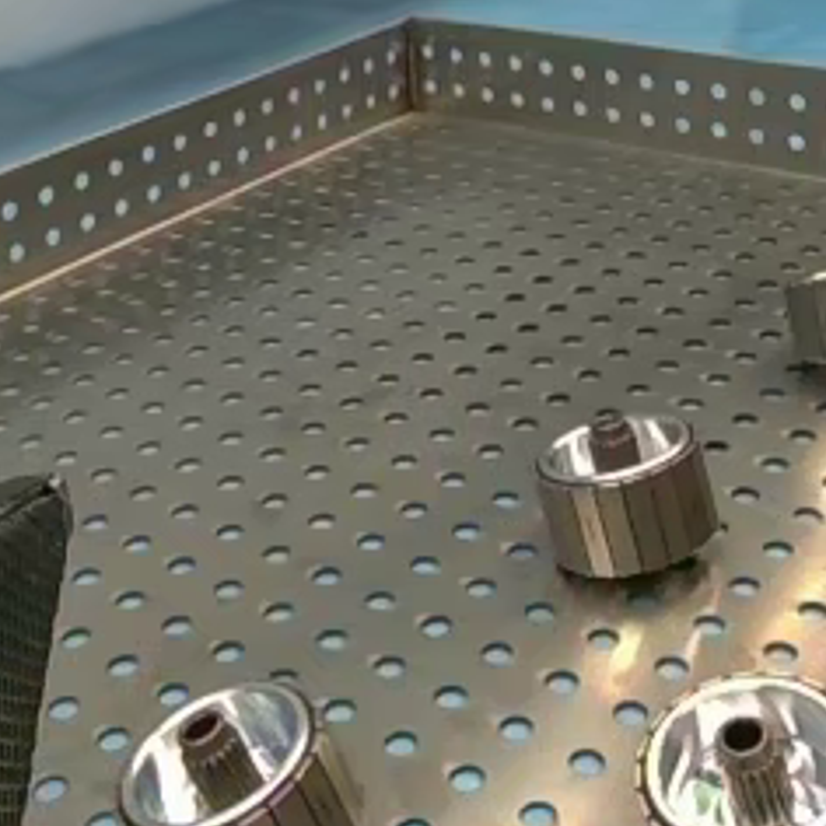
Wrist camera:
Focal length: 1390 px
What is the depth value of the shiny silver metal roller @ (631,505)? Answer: From the viewpoint of this photo, the shiny silver metal roller @ (631,505) is 294 millimeters away.
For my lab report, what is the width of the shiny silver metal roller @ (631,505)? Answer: The physical width of the shiny silver metal roller @ (631,505) comes out to 37 millimeters.
